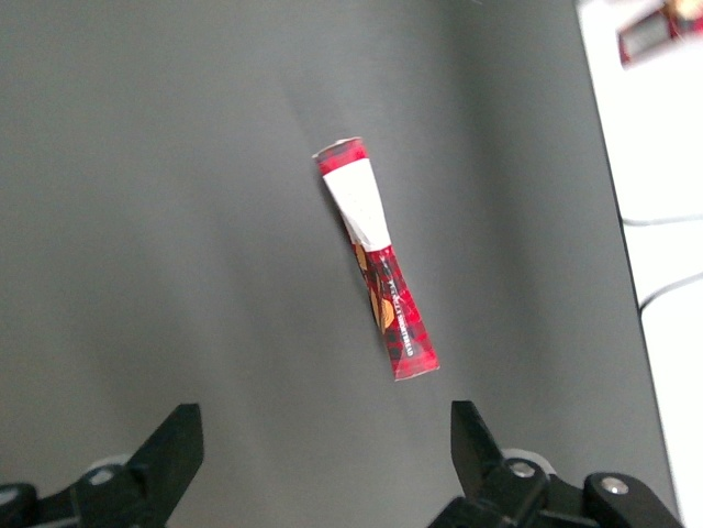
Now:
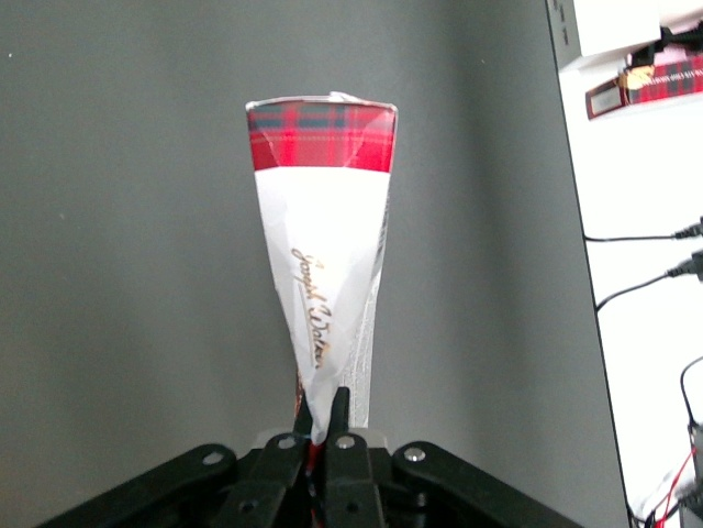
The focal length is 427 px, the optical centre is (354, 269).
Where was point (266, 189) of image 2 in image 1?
moved
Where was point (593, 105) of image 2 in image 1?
[628, 45]
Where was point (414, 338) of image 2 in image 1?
hidden
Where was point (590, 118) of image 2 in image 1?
[624, 63]
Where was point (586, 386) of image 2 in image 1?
[627, 405]
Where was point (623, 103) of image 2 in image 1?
[671, 37]
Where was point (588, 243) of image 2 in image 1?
[626, 229]
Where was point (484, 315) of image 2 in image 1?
[496, 326]
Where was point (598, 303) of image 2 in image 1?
[641, 301]
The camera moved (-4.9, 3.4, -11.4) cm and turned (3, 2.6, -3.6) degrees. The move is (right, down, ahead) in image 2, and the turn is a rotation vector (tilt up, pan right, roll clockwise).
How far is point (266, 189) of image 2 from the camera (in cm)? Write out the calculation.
Same point in image 1: it moved, so can't triangulate
Estimated depth ≈ 12.6 cm
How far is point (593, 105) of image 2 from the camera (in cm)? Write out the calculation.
Same point in image 1: (628, 45)
Lens distortion: small
With the camera's turn undone = (628, 45) rotated by (-3, -2.6, 3.6) degrees = (607, 94)
Shift in x = 607 − 593 = 14 px
Pixels from centre = 607 − 354 = 253 px
Depth = (focal length × move right − pixels from centre × move ahead) ÷ shift = (427 × (-4.9) − 253 × (-11.4)) ÷ 14 = (-2092.3 − (-2884.2)) ÷ 14 = 791.9 ÷ 14 = 56.6 cm
